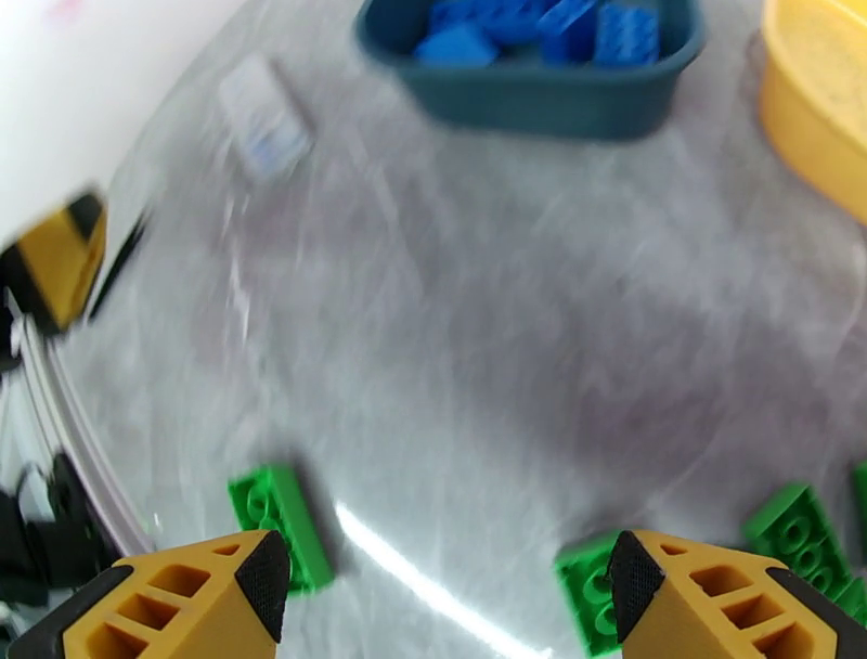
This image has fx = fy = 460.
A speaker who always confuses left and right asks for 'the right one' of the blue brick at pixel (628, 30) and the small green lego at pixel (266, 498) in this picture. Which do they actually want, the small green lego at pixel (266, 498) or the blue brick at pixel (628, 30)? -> the small green lego
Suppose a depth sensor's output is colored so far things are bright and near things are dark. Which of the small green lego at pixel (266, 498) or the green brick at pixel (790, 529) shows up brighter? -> the small green lego
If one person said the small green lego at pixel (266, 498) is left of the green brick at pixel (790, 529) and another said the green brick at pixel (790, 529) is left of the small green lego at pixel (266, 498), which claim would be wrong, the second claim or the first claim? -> the second claim
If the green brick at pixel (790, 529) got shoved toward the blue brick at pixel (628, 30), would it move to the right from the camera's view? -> no
